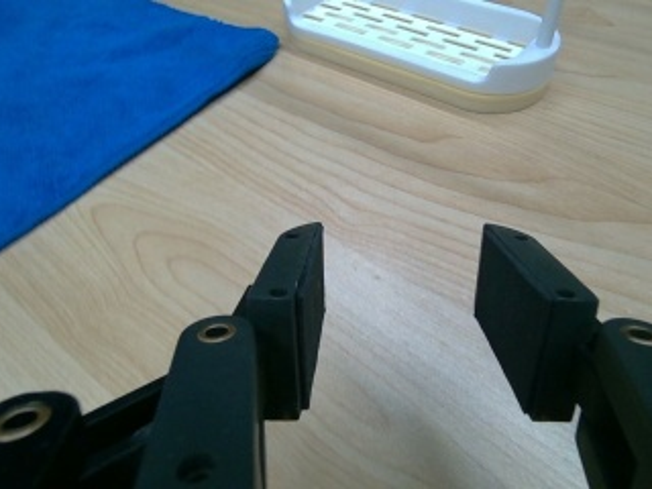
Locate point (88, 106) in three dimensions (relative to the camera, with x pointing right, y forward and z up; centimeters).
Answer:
(-12.6, 24.7, 7.3)

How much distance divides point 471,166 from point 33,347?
0.183 metres

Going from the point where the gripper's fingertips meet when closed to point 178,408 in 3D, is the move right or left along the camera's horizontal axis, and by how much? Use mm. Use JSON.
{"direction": "left", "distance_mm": 37}

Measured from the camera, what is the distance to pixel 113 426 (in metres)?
0.067

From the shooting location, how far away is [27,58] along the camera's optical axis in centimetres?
28.7

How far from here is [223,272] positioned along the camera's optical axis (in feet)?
0.563

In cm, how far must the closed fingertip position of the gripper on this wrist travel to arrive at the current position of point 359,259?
5.8

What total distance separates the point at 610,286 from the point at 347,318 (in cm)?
9.5

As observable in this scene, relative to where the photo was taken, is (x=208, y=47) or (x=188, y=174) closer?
(x=188, y=174)

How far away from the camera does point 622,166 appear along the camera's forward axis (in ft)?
0.613

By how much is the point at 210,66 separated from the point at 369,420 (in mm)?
219

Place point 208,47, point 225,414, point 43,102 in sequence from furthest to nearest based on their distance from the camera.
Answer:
point 208,47 > point 43,102 > point 225,414

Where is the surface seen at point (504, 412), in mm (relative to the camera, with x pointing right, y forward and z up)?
(53, 127, -50)

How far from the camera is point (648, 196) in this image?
0.571ft

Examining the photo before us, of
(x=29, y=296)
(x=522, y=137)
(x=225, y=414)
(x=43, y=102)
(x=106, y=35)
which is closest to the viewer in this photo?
(x=225, y=414)

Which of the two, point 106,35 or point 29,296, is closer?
point 29,296

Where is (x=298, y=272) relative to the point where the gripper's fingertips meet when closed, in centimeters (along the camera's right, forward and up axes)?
(-2.4, -2.7, 0.1)

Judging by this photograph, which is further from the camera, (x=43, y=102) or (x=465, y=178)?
(x=43, y=102)

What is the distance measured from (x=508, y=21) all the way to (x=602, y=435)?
0.240 metres

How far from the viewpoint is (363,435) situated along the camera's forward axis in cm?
12.8

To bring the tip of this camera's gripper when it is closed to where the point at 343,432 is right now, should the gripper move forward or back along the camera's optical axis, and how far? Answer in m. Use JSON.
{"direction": "forward", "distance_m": 0.018}

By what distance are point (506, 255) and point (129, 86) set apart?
242mm

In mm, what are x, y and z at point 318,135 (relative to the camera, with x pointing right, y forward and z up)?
(-3, 220, 54)

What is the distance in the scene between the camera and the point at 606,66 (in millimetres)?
237

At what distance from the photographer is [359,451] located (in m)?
0.126

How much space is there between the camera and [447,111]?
223mm

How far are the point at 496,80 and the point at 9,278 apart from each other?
22.3 cm
